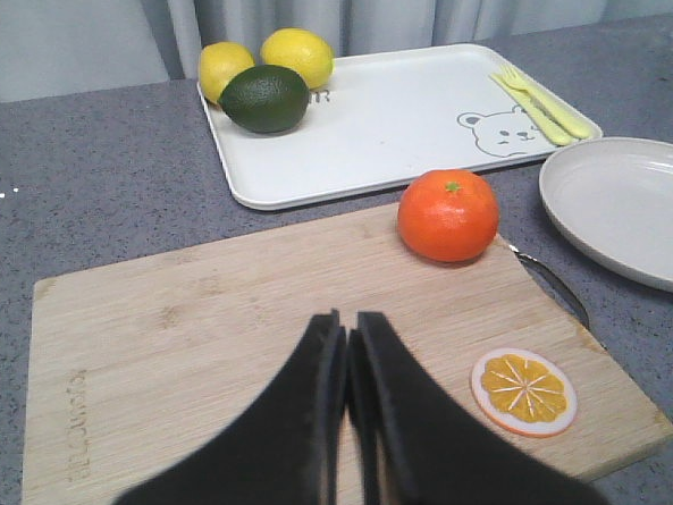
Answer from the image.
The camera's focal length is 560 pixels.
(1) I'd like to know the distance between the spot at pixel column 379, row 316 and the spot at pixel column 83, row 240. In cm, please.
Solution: Around 38.3 cm, point to point.
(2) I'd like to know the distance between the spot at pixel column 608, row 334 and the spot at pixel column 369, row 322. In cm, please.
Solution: Around 32.4 cm, point to point.
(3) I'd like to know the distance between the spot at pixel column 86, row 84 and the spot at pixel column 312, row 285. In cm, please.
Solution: Around 39.5 cm, point to point.
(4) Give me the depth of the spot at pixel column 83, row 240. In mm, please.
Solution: That's 435 mm.
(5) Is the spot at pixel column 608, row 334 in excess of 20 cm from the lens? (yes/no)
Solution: Yes
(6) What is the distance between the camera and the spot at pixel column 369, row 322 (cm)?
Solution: That's 10.8 cm.
